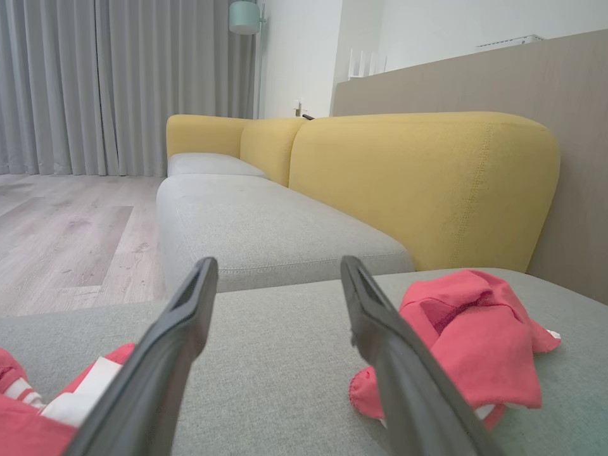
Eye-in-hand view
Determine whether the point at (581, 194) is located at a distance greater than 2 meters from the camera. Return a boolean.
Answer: false
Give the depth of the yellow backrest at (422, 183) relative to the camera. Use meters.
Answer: 0.831
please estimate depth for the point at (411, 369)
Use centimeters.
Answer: 6.7
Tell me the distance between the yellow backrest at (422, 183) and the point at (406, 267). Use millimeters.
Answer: 223
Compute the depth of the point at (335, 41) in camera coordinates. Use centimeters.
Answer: 181.9
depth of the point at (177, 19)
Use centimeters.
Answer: 298.5
